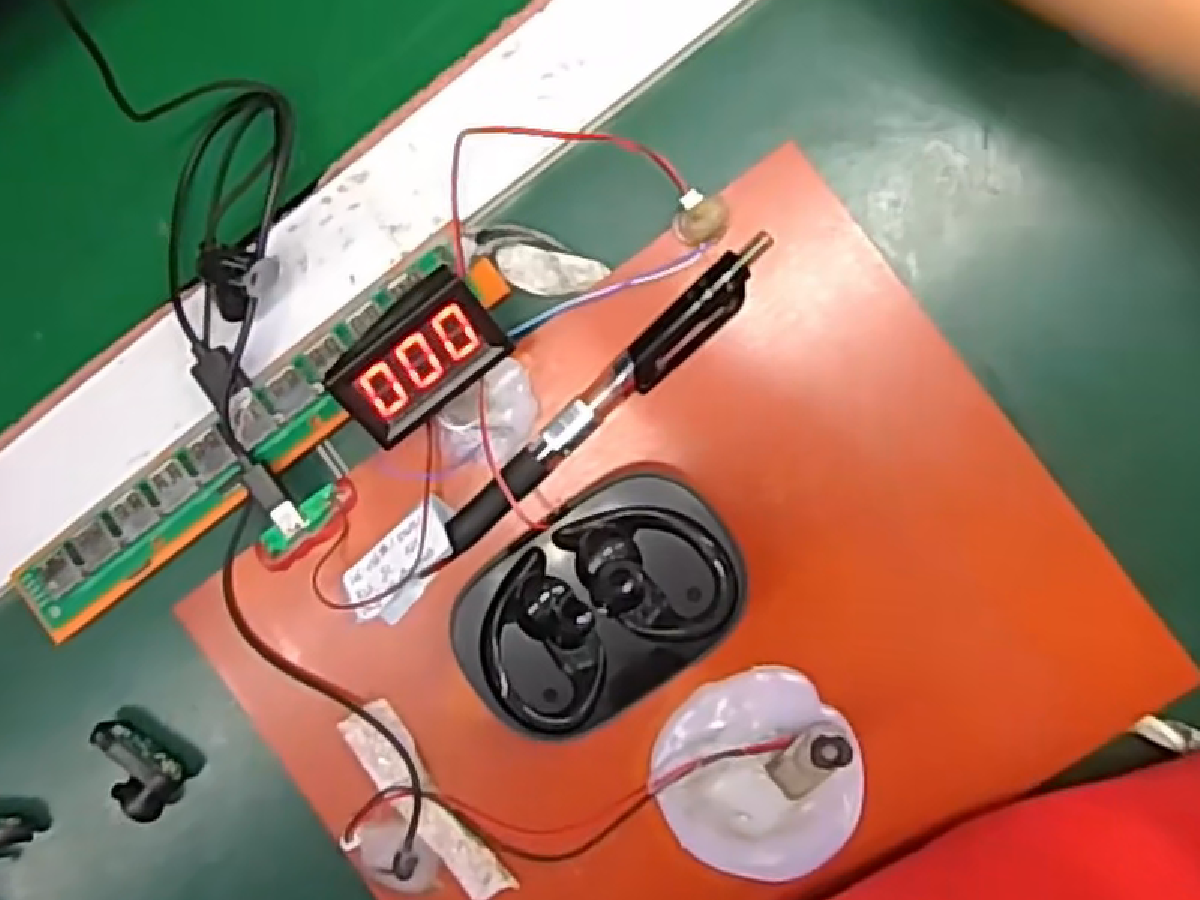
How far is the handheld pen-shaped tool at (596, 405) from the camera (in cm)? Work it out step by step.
Opposite edges: (451, 550), (774, 241)
Real size across the view: about 13.8 cm
Apparent size = sqrt((774 - 451)^2 + (550 - 241)^2) = 447 px
Focal length: about 1050 px
Distance = focal length * real size / apparent size = 1050 * 13.8 / 447 = 32.4 cm
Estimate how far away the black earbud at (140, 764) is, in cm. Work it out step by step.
Opposite edges: (96, 724), (174, 802)
Real size across the view: about 4.0 cm
Apparent size = sqrt((174 - 96)^2 + (802 - 724)^2) = 110 px
Distance = focal length * real size / apparent size = 1050 * 4.0 / 110 = 38.2 cm
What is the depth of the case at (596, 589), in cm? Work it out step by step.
Opposite edges: (475, 692), (720, 520)
Real size across the view: about 9.1 cm
Apparent size = sqrt((720 - 475)^2 + (692 - 520)^2) = 299 px
Distance = focal length * real size / apparent size = 1050 * 9.1 / 299 = 32.0 cm
